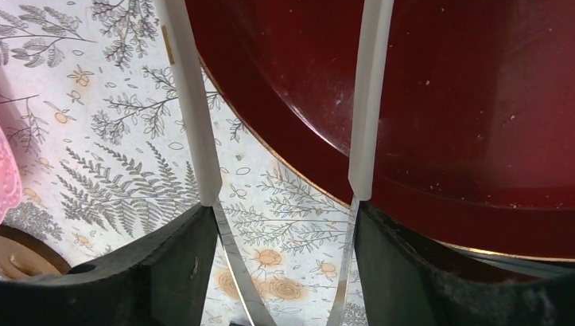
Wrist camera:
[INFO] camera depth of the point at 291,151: 168 millimeters
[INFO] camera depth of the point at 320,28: 147 millimeters
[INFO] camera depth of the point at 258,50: 159 millimeters
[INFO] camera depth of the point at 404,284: 81 millimeters
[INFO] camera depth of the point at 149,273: 75 millimeters
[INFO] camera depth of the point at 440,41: 138 millimeters
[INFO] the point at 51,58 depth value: 198 millimeters
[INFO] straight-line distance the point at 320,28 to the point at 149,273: 118 millimeters
